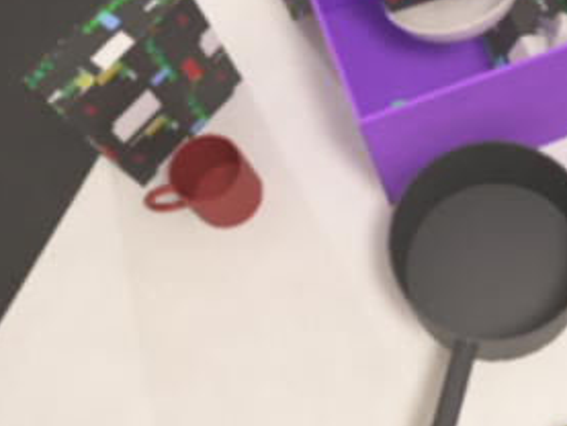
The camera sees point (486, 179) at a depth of thirty-nine inches.
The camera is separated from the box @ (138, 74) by thirty-eight inches.
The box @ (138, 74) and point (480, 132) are thirteen inches apart.
